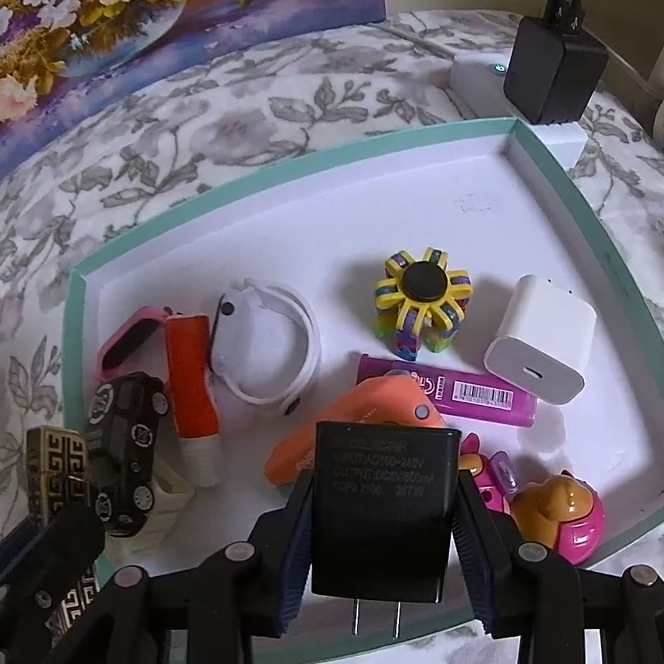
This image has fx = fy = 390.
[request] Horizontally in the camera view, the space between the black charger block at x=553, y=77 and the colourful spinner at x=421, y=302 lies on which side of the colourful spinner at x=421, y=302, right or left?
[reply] Right
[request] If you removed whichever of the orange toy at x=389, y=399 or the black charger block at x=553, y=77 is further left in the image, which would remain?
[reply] The black charger block
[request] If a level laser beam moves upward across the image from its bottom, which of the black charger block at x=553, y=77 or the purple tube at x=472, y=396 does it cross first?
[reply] The purple tube
